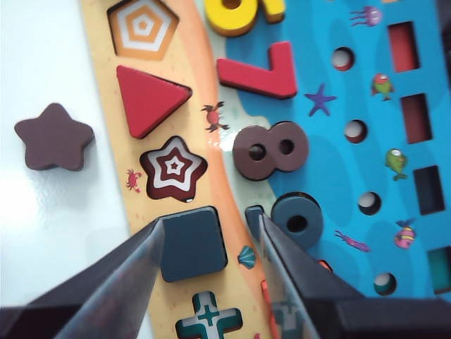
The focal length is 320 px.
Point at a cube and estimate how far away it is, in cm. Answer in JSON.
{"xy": [192, 244], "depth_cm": 15.4}
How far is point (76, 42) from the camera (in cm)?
15.8
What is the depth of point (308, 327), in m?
0.062
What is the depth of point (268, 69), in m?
0.157
